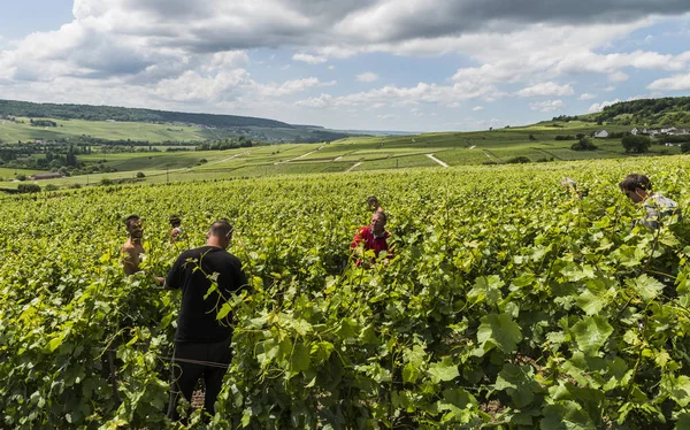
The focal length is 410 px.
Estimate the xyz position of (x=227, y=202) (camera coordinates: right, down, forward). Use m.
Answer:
(-6.81, -0.70, 23.92)

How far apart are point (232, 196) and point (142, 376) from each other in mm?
25756

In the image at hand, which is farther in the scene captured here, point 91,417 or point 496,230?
point 496,230

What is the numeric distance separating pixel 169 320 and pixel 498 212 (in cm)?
690

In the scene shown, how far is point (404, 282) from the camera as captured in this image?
4465 mm

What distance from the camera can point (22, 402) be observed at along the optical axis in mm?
3566

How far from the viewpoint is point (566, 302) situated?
307 centimetres

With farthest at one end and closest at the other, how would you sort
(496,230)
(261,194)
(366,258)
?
1. (261,194)
2. (496,230)
3. (366,258)

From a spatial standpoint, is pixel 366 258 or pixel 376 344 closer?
pixel 376 344

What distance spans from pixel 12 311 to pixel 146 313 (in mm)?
1400

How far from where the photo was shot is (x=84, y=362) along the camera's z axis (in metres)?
3.58

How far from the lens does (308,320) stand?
260 cm

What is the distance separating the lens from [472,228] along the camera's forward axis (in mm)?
6133

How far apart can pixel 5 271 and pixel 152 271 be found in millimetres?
4287

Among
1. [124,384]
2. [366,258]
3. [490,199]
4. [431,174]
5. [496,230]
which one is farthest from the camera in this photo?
[431,174]

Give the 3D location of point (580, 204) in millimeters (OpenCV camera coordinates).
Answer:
(2806, -130, 4938)

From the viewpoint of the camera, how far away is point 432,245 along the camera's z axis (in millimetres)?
4711

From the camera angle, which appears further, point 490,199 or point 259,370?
point 490,199

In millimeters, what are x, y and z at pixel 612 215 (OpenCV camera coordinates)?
(3192, 7, 4941)

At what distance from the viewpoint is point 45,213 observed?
80.6 feet

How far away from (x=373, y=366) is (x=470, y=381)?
0.73 meters

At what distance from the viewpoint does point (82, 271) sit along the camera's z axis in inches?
263

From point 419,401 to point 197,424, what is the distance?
5.25ft
